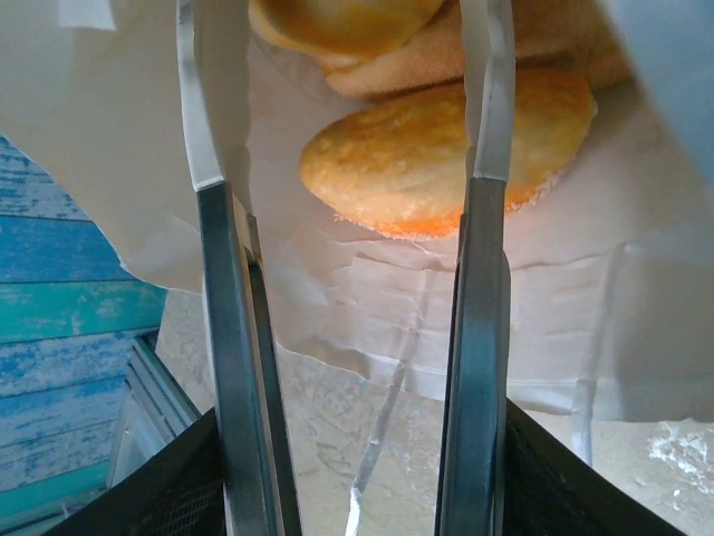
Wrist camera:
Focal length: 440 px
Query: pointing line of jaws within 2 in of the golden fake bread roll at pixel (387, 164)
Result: Yes.
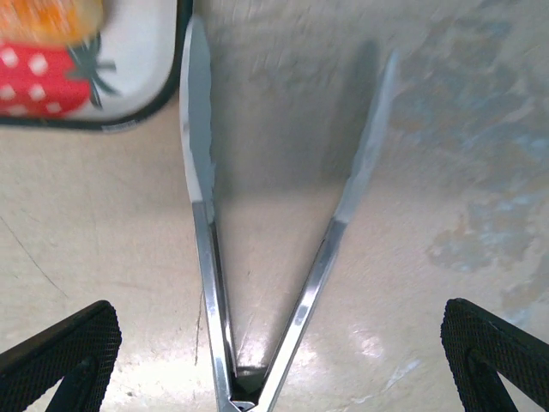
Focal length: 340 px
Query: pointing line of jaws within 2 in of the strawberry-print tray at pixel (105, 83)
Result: No.
